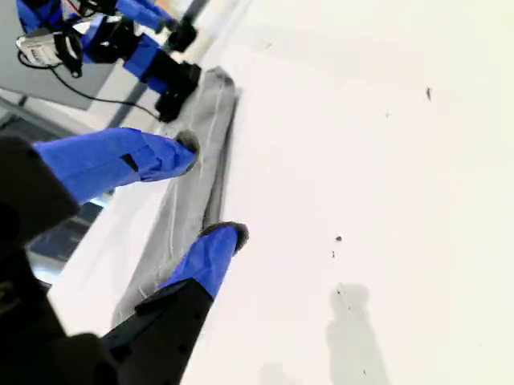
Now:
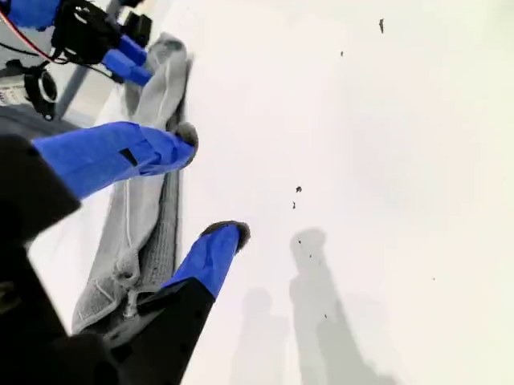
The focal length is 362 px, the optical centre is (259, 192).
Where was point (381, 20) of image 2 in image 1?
[429, 89]
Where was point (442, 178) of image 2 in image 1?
[489, 246]
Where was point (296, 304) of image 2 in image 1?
[333, 356]
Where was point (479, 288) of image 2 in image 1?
out of view
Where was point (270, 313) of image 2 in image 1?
[305, 362]
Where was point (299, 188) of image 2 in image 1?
[339, 238]
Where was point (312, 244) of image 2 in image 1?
[351, 296]
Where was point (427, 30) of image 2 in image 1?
[475, 100]
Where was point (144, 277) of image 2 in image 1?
hidden
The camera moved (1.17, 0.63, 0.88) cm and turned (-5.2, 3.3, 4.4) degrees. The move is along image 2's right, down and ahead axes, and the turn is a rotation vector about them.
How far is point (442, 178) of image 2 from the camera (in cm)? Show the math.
Match in image 1: (489, 246)
Lens distortion: small
Corrected for the turn = (489, 246) rotated by (5.2, -3.3, -4.4) degrees = (461, 195)
Shift in x = 461 - 442 = 19 px
Pixels from centre = 461 - 259 = 202 px
Depth = (focal length · move right - pixels from centre · move ahead) / shift = (362 · 1.17 - 202 · 0.88) / 19 = (423.54 - 177.76) / 19 = 245.78 / 19 = 12.9 cm
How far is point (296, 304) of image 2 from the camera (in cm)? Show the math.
Match in image 1: (333, 356)
Lens distortion: small
Corrected for the turn = (333, 356) rotated by (5.2, -3.3, -4.4) degrees = (320, 311)
Shift in x = 320 - 296 = 24 px
Pixels from centre = 320 - 259 = 61 px
Depth = (focal length · move right - pixels from centre · move ahead) / shift = (362 · 1.17 - 61 · 0.88) / 24 = (423.54 - 53.68) / 24 = 369.86 / 24 = 15.4 cm
